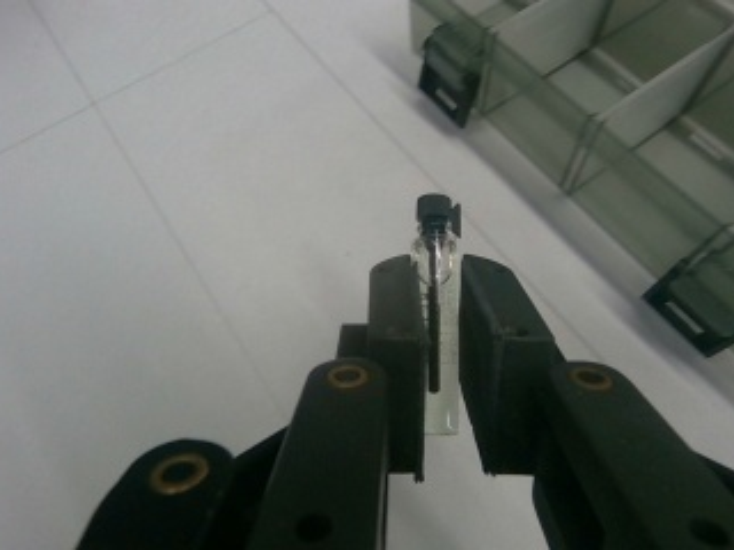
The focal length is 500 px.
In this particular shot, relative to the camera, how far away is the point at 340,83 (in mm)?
216

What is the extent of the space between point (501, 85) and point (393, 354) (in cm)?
12.9

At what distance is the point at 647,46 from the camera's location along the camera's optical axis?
0.197m

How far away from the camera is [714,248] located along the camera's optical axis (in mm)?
129

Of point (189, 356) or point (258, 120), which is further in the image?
point (258, 120)

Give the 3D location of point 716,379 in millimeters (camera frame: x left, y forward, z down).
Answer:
(-110, 150, 33)

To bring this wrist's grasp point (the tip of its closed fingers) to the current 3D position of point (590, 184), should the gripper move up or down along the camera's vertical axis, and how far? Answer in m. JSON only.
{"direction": "up", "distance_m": 0.037}

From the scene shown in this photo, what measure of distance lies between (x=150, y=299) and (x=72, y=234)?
0.149 ft

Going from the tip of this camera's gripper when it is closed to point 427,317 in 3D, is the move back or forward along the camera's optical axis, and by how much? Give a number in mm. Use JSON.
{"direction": "back", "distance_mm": 19}

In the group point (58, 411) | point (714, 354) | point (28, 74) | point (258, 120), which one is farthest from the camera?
point (28, 74)

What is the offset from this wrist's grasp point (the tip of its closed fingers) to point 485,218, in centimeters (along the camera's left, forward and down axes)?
(-2.9, 7.0, -2.7)

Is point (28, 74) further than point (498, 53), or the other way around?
point (28, 74)

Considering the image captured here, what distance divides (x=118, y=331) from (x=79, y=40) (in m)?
0.155

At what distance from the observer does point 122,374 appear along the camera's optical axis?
17.2 centimetres

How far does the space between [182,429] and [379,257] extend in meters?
0.086

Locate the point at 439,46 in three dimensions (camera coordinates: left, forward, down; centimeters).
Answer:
(-2.6, 18.0, -8.3)

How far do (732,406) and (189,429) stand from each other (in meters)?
0.170

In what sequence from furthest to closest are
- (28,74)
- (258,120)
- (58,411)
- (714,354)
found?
(28,74)
(258,120)
(58,411)
(714,354)

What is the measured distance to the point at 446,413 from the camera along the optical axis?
8.8cm

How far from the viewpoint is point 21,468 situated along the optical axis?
6.38 inches

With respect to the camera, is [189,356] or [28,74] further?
[28,74]

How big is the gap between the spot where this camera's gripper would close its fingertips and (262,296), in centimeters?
8.4

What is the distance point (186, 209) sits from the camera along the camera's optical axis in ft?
0.645

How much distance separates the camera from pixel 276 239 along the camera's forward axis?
18.7cm

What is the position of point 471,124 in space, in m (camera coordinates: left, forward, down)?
(-0.042, 0.199, -0.061)

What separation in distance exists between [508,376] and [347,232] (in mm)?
121

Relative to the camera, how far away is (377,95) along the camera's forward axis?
21.1 centimetres
